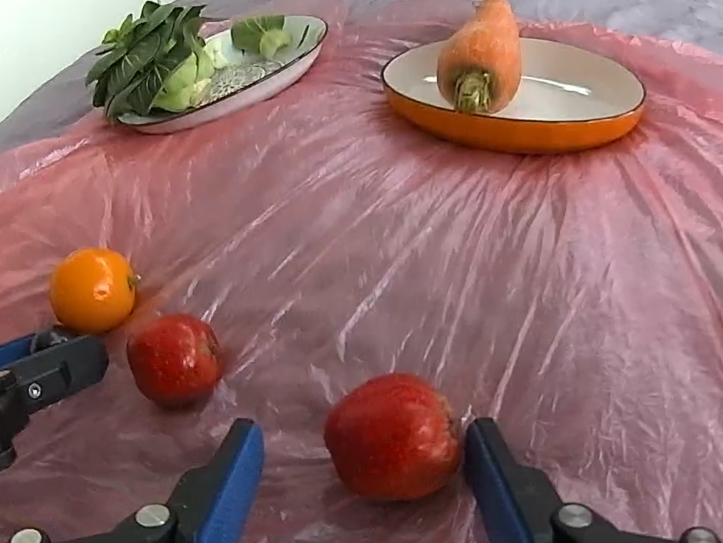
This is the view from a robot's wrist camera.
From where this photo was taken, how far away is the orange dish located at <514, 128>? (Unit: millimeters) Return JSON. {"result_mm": 199}
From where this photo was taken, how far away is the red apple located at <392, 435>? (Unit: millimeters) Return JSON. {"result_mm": 102}
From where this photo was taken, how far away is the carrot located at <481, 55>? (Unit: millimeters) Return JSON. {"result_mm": 209}
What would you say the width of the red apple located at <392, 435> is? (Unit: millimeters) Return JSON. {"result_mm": 32}
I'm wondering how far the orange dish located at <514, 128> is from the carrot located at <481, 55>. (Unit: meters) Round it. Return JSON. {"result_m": 0.05}
